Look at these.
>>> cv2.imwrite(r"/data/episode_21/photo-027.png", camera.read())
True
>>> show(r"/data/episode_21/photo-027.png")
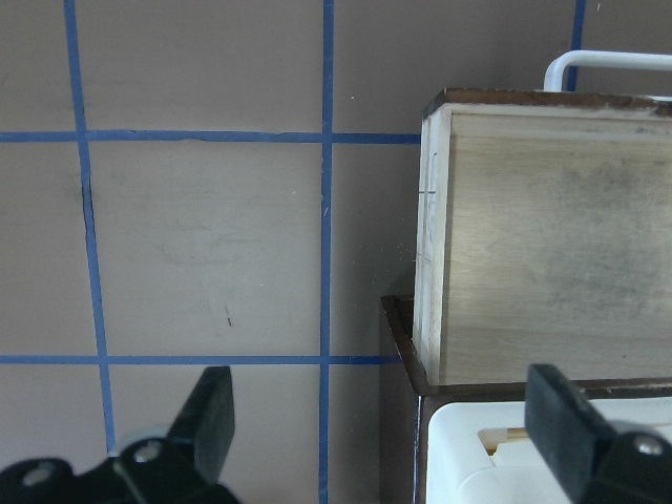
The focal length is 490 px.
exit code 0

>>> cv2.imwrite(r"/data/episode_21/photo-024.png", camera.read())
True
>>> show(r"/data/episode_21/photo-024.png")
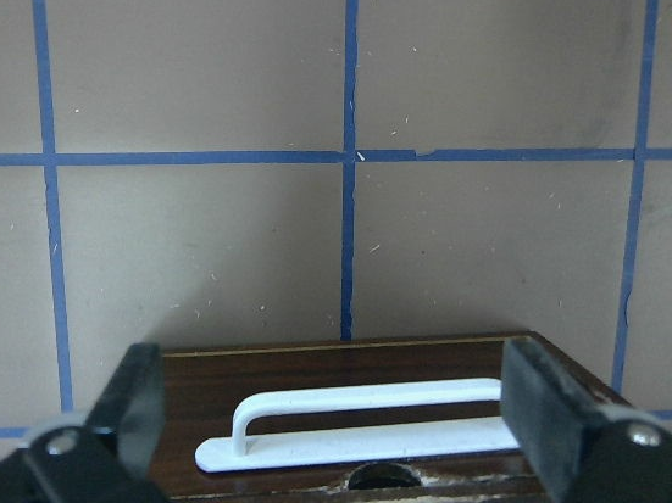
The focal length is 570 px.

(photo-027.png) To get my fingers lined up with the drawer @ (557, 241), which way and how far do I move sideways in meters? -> 0.152 right
